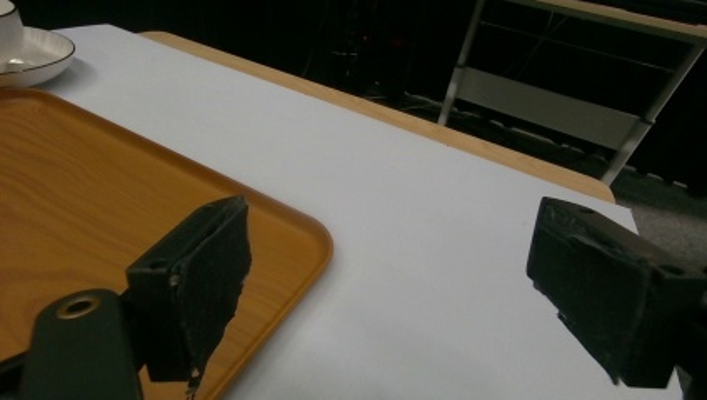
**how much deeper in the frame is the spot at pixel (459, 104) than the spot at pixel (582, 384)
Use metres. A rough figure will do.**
1.8 m

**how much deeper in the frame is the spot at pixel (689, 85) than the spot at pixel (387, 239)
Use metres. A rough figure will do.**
1.3 m

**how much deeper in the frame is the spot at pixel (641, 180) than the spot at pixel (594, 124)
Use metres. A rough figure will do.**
0.4 m

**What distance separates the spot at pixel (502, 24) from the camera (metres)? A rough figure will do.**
1.6 m

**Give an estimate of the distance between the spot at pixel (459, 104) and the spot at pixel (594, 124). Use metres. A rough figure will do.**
0.7 m

